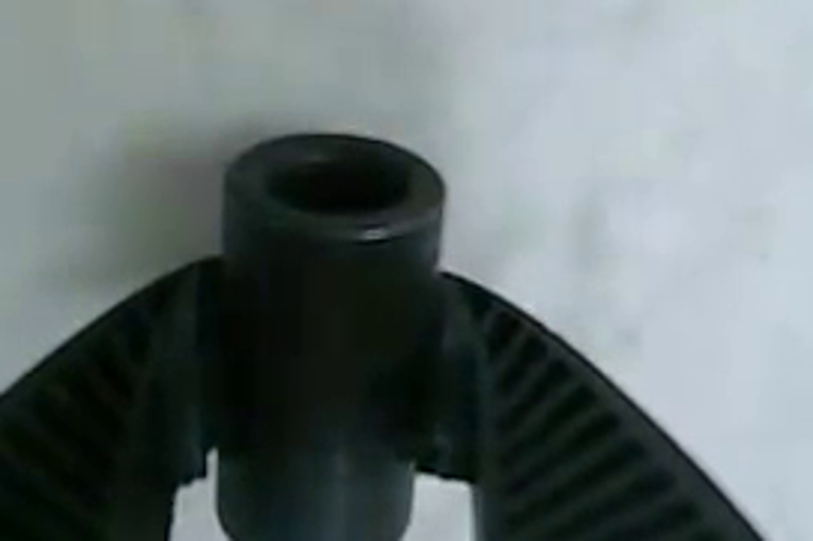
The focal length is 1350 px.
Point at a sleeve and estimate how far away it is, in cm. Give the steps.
Position in the image: (330, 428)
Edge pixels: (216, 354), (449, 354)
Size in the image = 449 - 216 = 233 px
True size ~ 2.0 cm
Depth = focal length * true size / size in the image = 1350 * 2.0 / 233 = 11.6 cm
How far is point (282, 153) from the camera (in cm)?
11.6
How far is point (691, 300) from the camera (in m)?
0.129
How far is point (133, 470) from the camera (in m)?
0.101
